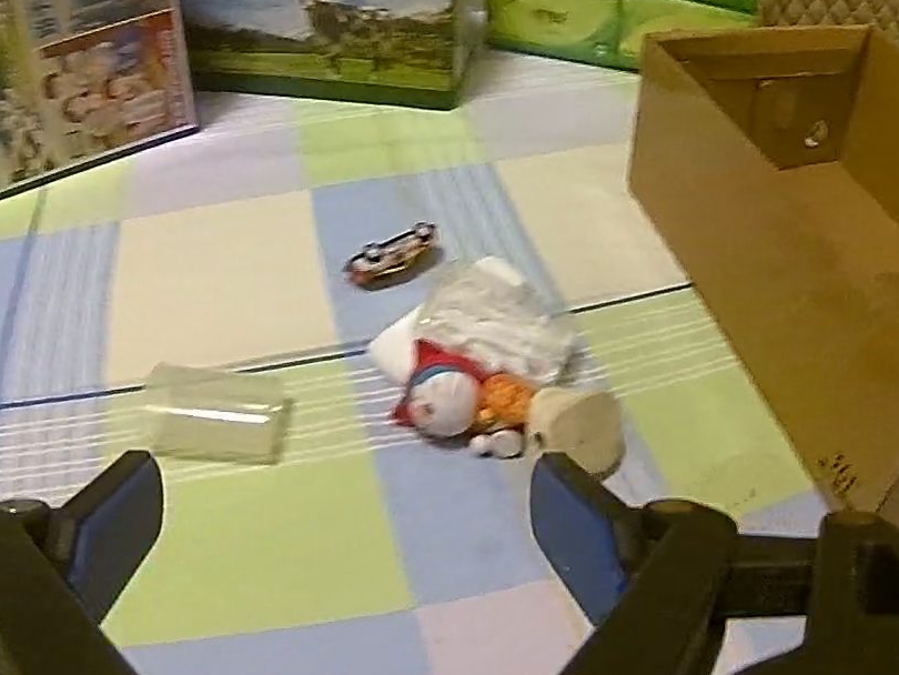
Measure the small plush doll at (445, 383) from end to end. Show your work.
Actual span ≈ 4.5 cm
Edge pixels: (427, 436), (455, 354)
Apparent span = sqrt((455 - 427)^2 + (436 - 354)^2) = 87 px
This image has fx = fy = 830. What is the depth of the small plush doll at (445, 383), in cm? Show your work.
Depth = focal length * actual span / apparent span = 830 * 4.5 / 87 = 42.9 cm
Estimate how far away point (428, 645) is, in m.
0.345
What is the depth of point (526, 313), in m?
0.466
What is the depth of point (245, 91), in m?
0.744
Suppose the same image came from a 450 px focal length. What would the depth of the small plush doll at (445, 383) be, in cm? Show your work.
Depth = focal length * actual span / apparent span = 450 * 4.5 / 87 = 23.3 cm
